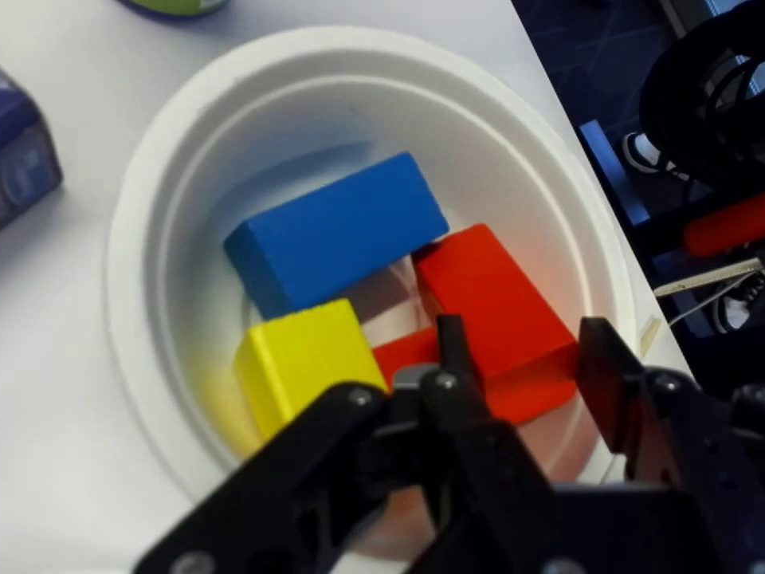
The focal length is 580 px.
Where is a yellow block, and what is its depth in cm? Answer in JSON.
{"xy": [304, 351], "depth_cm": 14.8}
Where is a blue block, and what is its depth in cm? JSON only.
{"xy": [333, 236], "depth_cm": 16.8}
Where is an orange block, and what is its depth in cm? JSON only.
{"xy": [475, 284], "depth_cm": 18.3}
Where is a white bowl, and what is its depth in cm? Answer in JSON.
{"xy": [326, 98], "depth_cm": 17.5}
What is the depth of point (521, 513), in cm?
8.0
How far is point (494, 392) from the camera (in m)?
0.162
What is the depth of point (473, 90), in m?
0.185
